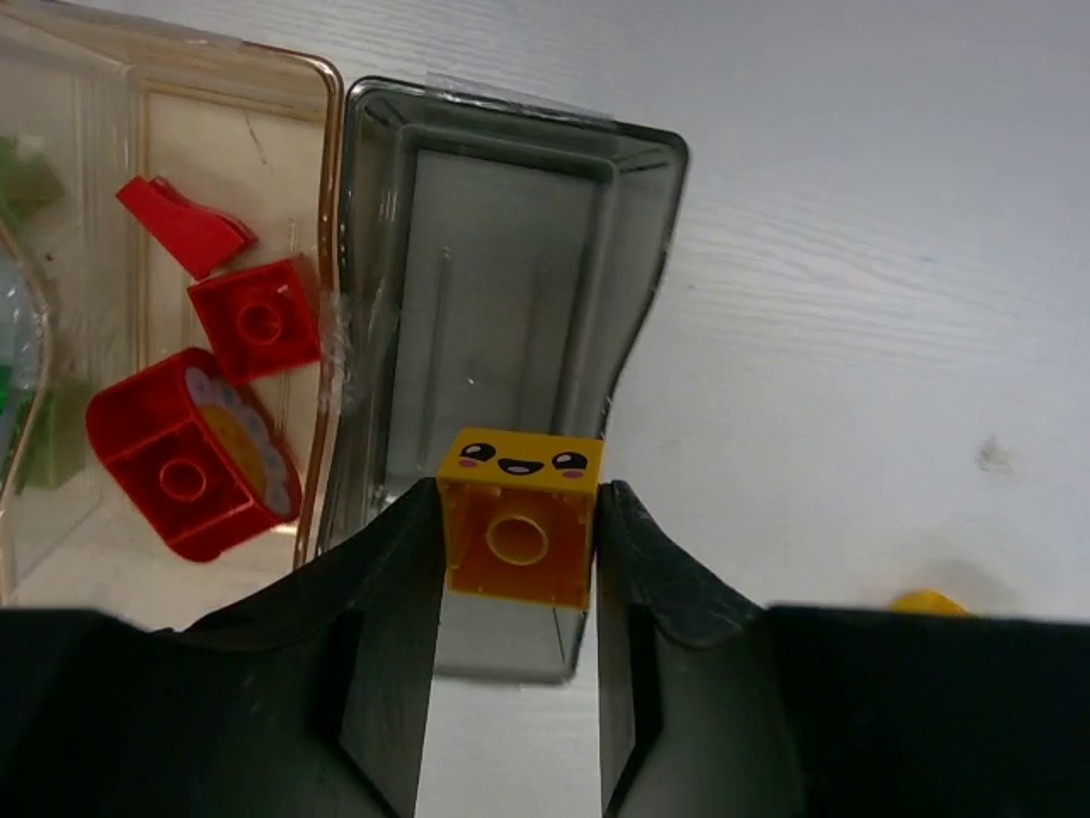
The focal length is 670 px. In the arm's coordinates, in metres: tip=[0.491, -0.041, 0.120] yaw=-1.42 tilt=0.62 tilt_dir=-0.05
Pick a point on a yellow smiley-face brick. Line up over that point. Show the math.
Yellow smiley-face brick: at (523, 517)
Spot straight below the gripper: (513, 495)
Gap right in the picture ~ 0.000 m
Gap up in the picture ~ 0.003 m
Picture right, in the arm's axes = (cos(yaw), sin(yaw)) = (cos(-1.42), sin(-1.42)) = (0.150, -0.989)
Picture up, in the arm's axes = (-sin(yaw), cos(yaw)) = (0.989, 0.150)
Move = gap right * picture right + gap up * picture up = 0.000 * (0.150, -0.989) + 0.003 * (0.989, 0.150) = (0.003, 0.000) m
Target = tip + move = (0.491, -0.041) + (0.003, 0.000) = (0.494, -0.041) m
Length of the move = sqrt(0.003**2 + 0.000**2) = 0.003 m
Lined up before the move (within 0.02 m)? 0.003 < 0.02, so yes
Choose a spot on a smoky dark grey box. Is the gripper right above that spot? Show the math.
Smoky dark grey box: at (486, 307)
Spot straight below the gripper: (513, 495)
Gap right in the picture ~ 0.000 m
Gap up in the picture ~ 0.031 m
Picture right, in the arm's axes = (cos(yaw), sin(yaw)) = (cos(-1.42), sin(-1.42)) = (0.150, -0.989)
Picture up, in the arm's axes = (-sin(yaw), cos(yaw)) = (0.989, 0.150)
Move = gap right * picture right + gap up * picture up = 0.000 * (0.150, -0.989) + 0.031 * (0.989, 0.150) = (0.031, 0.005) m
Target = tip + move = (0.491, -0.041) + (0.031, 0.005) = (0.522, -0.036) m
Length of the move = sqrt(0.031**2 + 0.005**2) = 0.031 m
Lined up (within 0.02 m)? 0.031 >= 0.02, so no
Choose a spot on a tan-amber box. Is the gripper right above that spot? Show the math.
Tan-amber box: at (189, 103)
Spot straight below the gripper: (513, 495)
Gap right in the picture ~ -0.088 m
Gap up in the picture ~ 0.094 m
Picture right, in the arm's axes = (cos(yaw), sin(yaw)) = (cos(-1.42), sin(-1.42)) = (0.150, -0.989)
Picture up, in the arm's axes = (-sin(yaw), cos(yaw)) = (0.989, 0.150)
Move = gap right * picture right + gap up * picture up = -0.088 * (0.150, -0.989) + 0.094 * (0.989, 0.150) = (0.080, 0.101) m
Target = tip + move = (0.491, -0.041) + (0.080, 0.101) = (0.571, 0.060) m
Length of the move = sqrt(0.080**2 + 0.101**2) = 0.129 m
Lined up (within 0.02 m)? 0.129 >= 0.02, so no
